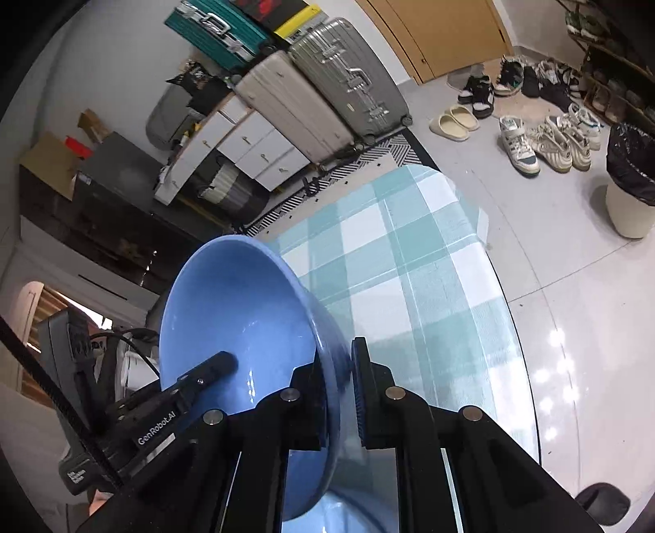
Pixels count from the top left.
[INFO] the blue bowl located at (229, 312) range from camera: 19.2 centimetres
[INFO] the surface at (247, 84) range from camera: 88.0 centimetres
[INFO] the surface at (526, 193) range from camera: 66.4 centimetres
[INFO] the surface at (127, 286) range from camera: 216.8 centimetres
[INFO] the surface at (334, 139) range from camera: 123.6 centimetres
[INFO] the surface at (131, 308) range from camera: 245.8 centimetres
